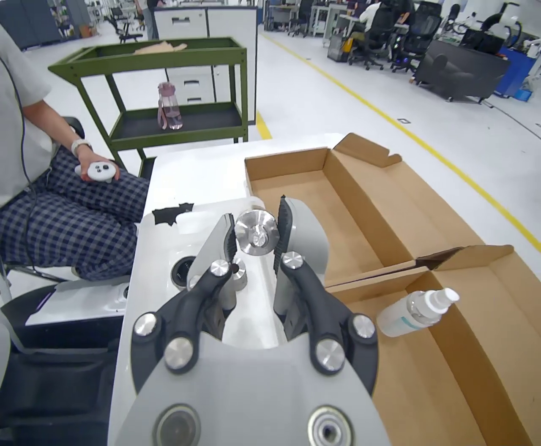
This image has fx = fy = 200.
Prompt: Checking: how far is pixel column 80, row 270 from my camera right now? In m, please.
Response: 0.538m

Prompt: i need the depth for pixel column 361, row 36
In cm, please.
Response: 332.0cm

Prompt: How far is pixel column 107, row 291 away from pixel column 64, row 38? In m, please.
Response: 6.988m

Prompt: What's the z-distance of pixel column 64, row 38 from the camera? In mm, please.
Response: 4172mm

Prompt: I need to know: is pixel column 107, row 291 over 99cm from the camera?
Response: No

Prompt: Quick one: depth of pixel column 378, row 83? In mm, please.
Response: 3002mm

